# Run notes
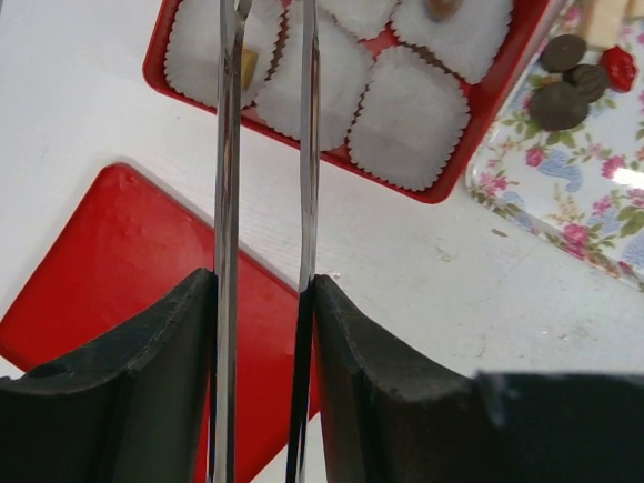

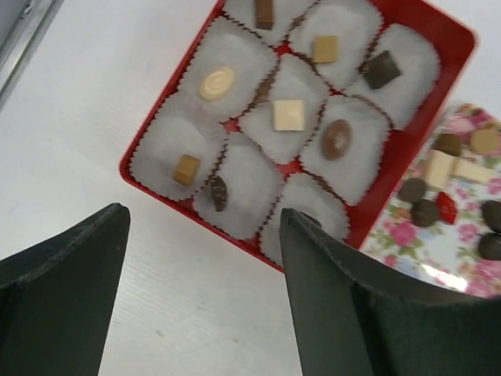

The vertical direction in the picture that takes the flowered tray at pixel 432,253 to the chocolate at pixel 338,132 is up.
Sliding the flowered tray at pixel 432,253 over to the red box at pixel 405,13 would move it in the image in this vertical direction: up.
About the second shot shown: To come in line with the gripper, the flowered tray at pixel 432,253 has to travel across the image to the left.
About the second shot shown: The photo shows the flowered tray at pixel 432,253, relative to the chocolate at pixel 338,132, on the right.
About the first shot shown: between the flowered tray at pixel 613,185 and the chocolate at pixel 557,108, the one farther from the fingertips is the flowered tray.
